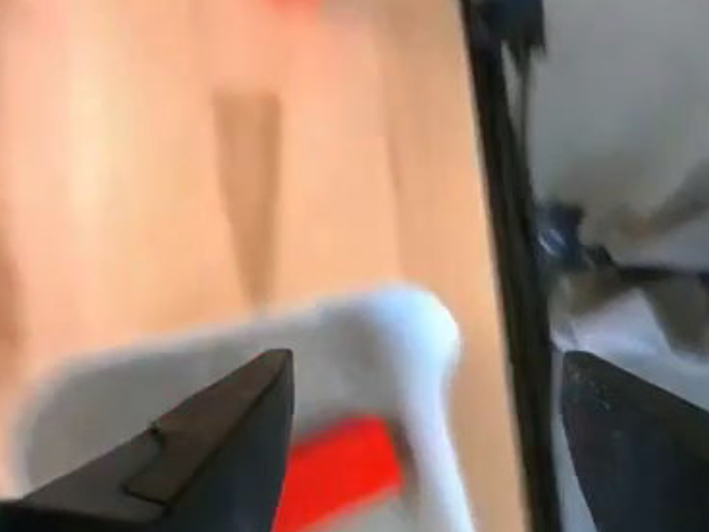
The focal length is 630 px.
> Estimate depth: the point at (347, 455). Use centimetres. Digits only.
25.6
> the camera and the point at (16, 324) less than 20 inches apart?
Yep.
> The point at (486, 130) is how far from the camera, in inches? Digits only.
12.9
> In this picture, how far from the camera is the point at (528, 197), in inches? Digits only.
13.0
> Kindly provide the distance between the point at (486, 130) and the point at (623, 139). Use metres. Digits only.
1.291
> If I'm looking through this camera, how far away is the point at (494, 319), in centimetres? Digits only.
31.5
